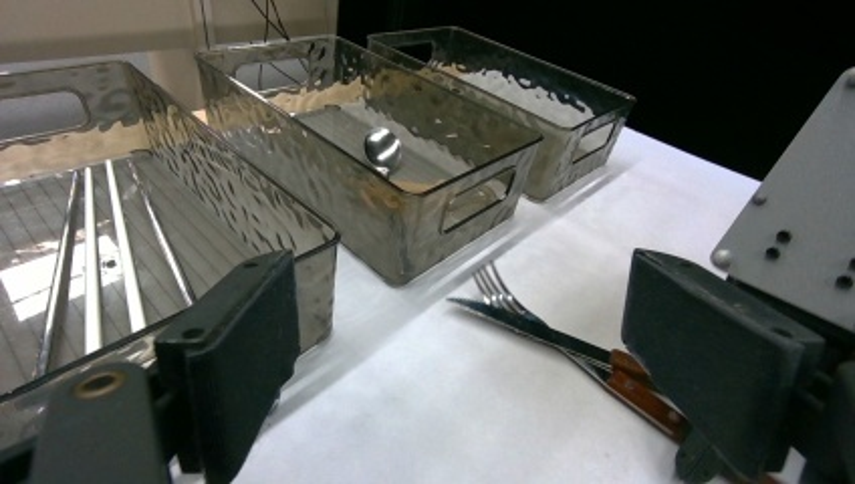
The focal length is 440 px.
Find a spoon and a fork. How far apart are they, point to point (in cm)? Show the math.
Spoon: at (384, 148), depth ≈ 39.8 cm
Fork: at (495, 285), depth ≈ 31.5 cm
Gap across the image ≈ 14.6 cm
Depth gap = 39.8 - 31.5 = 8.3 cm
Distance = sqrt(gap across the image^2 + depth gap^2) = sqrt(14.6^2 + 8.3^2) = 16.8 cm
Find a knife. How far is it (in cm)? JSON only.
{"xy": [523, 325], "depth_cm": 28.2}
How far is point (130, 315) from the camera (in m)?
0.239
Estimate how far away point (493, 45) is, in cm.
55.0
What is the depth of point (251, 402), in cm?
7.3
